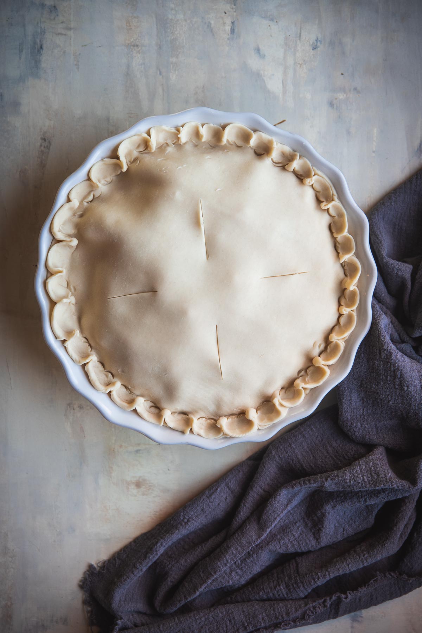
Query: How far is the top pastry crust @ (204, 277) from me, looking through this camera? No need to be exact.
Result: Estimated at 47 cm.
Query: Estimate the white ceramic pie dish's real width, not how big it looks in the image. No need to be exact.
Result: It's about 28 cm across.
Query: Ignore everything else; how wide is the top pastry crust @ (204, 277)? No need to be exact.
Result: Looks like 25 cm.
